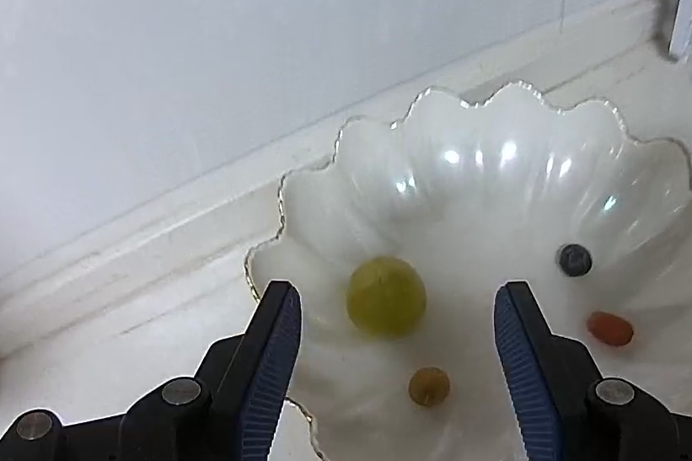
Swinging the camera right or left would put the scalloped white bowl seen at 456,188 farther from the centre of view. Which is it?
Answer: Left.
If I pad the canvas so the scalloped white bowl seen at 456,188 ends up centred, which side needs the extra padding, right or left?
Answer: Right.
